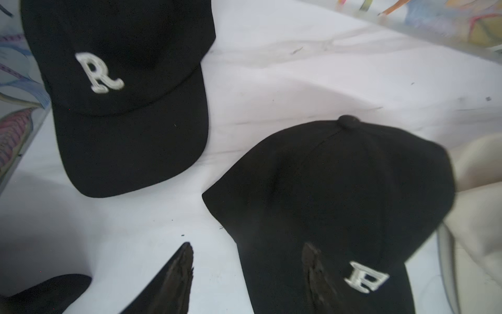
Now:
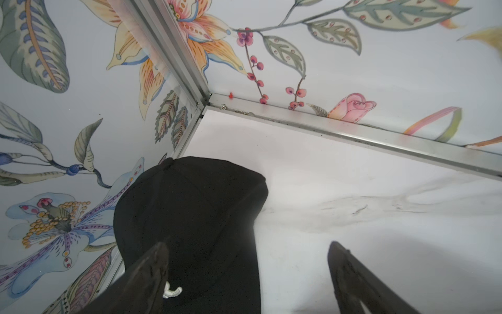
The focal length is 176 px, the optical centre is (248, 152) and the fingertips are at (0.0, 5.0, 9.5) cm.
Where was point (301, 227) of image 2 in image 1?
[246, 64]
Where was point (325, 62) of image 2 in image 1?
out of view
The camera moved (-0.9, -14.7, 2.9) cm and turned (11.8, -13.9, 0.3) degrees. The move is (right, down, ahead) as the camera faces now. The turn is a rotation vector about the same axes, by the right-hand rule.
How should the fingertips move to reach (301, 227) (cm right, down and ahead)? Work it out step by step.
Same point in image 1: (246, 64)
Lens distortion: small, but non-square pixels can throw off triangulation
Depth ≈ 21.9 cm
Right of the camera ≈ 6.6 cm
Down from the camera ≈ 8.7 cm
Offset = (right, down, depth) - fingertips = (6.6, 8.7, 21.9) - (0.0, 5.0, 9.5) = (6.6, 3.7, 12.4) cm
Between the fingers? no
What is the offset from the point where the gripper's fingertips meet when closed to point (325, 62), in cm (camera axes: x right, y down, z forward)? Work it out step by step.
Same point in image 1: out of view, so can't triangulate
Depth ≈ 21.8 cm
Right of the camera ≈ 9.5 cm
Down from the camera ≈ -10.5 cm
Offset = (right, down, depth) - fingertips = (9.5, -10.5, 21.8) - (0.0, 5.0, 9.5) = (9.5, -15.5, 12.3) cm
Between the fingers? no
